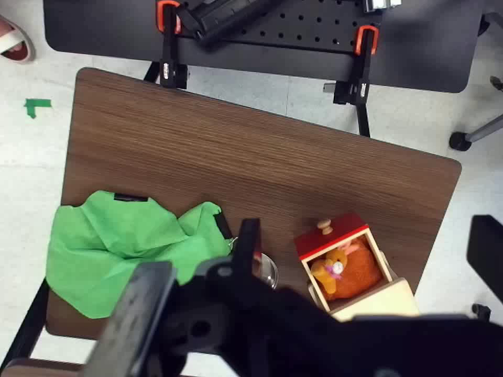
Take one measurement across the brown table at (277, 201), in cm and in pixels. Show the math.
Actual size ≈ 62.0 cm
Edge pixels: (67, 148), (433, 241)
Size in the image = √((433 - 67)² + (241 - 148)²) = 378 px
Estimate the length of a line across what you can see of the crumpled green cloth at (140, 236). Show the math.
Actual size ≈ 29.4 cm
Edge pixels: (46, 278), (214, 204)
Size in the image = √((214 - 46)² + (278 - 204)²) = 184 px
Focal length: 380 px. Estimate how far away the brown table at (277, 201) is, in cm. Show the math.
Depth = focal length × actual size / size in the image = 380 × 62.0 / 378 = 62.3 cm
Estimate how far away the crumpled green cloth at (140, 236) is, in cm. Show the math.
Depth = focal length × actual size / size in the image = 380 × 29.4 / 184 = 60.7 cm
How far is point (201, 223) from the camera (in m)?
0.617
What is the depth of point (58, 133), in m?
1.167
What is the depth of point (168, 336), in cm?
9.0
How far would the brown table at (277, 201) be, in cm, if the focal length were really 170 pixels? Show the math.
Depth = focal length × actual size / size in the image = 170 × 62.0 / 378 = 27.9 cm
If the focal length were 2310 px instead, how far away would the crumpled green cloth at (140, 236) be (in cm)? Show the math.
Depth = focal length × actual size / size in the image = 2310 × 29.4 / 184 = 369.1 cm
